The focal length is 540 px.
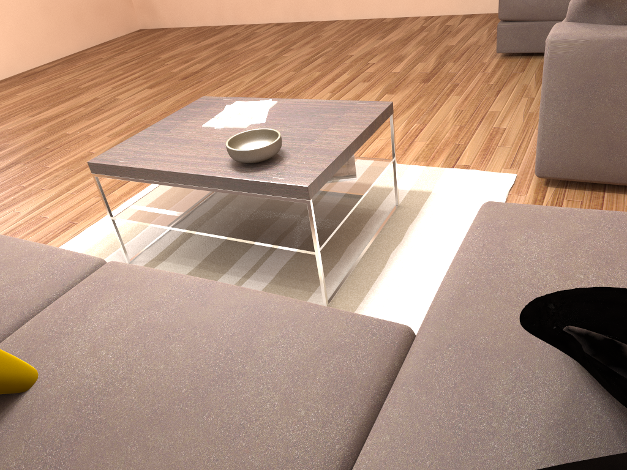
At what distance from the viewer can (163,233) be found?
2.87m

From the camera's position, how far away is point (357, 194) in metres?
2.40

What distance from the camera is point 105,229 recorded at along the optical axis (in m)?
3.01

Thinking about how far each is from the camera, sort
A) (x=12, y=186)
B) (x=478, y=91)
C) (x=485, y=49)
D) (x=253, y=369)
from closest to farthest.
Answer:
1. (x=253, y=369)
2. (x=12, y=186)
3. (x=478, y=91)
4. (x=485, y=49)

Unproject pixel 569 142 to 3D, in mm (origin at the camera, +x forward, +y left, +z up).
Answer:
(2561, -1208, 437)

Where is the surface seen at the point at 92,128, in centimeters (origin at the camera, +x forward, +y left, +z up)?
(464, 189, 91)

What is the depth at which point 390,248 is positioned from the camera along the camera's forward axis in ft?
8.13

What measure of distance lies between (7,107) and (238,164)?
4.66 m

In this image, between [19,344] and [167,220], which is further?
[167,220]

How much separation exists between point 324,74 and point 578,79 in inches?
117

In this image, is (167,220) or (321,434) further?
(167,220)

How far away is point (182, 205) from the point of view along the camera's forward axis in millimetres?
2546

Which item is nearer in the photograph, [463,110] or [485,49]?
[463,110]

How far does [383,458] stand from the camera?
95cm

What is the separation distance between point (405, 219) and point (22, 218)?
2.31 metres

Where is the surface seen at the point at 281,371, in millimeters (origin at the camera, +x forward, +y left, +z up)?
(1150, 68, -289)

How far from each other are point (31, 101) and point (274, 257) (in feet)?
14.7

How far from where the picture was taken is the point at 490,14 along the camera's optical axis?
6202mm

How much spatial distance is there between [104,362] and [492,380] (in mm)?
839

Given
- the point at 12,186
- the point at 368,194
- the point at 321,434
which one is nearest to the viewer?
the point at 321,434

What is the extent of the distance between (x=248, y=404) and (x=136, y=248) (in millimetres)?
1899

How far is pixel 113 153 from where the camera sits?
243 cm

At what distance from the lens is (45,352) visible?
4.29 feet
